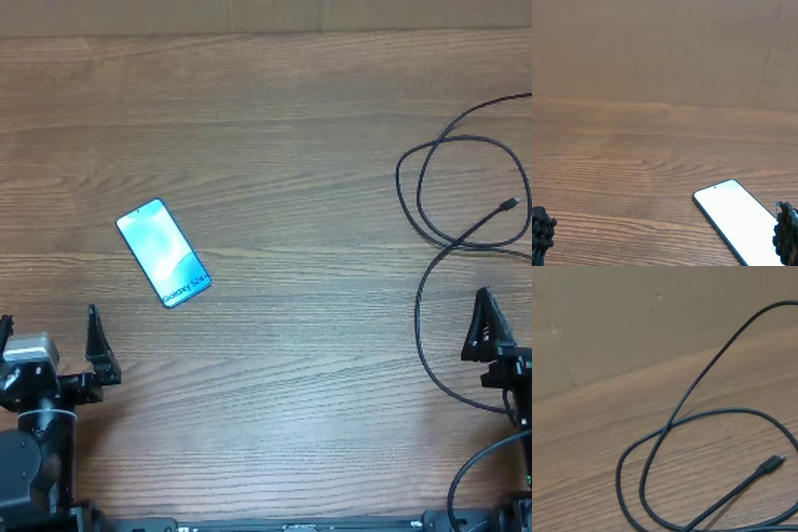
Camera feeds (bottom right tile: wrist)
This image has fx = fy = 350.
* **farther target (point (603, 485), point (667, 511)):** point (603, 485)
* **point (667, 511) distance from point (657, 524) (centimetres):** 1.6
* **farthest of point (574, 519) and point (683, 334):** point (683, 334)
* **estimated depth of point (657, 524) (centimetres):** 32.8
